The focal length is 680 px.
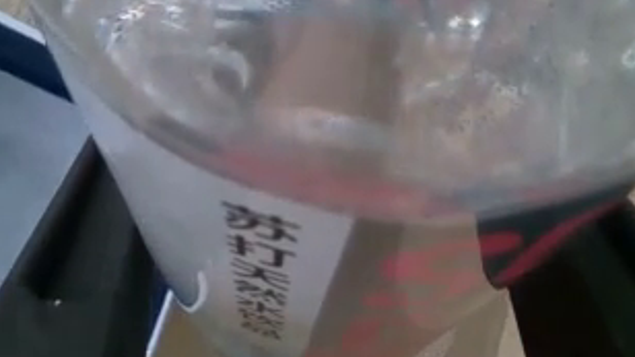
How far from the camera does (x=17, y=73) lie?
0.184 meters

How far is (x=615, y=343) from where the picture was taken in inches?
3.10

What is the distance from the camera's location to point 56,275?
0.273 feet

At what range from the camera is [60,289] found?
82 mm

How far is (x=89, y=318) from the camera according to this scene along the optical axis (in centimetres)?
7.8

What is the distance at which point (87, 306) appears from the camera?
80mm

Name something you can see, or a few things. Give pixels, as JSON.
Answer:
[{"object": "bottle", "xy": [427, 67]}]
